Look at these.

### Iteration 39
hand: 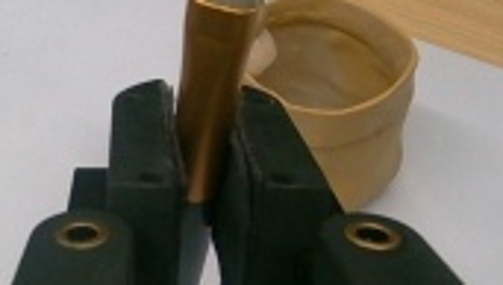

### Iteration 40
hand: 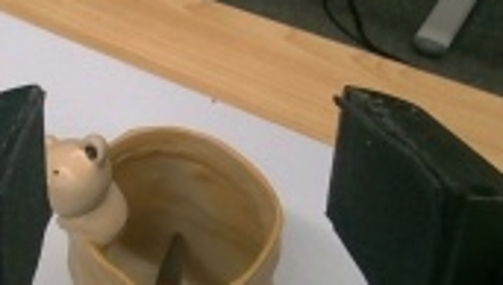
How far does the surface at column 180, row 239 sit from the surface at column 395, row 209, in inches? ~7.7in.
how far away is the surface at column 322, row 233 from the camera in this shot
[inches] ~12.2in.
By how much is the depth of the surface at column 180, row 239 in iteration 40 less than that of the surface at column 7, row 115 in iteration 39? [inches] 2.9in.
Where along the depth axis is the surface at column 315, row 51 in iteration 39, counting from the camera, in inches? ~12.0in.
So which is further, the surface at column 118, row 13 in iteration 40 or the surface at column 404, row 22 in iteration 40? The surface at column 404, row 22 in iteration 40.
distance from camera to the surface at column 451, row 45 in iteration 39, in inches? ~16.2in.
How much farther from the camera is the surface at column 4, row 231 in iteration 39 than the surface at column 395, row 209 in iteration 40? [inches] 8.2in.
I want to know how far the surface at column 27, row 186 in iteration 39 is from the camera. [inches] ~12.5in.
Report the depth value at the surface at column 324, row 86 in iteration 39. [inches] ~12.3in.
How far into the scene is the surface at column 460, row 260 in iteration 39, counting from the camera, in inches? ~11.3in.
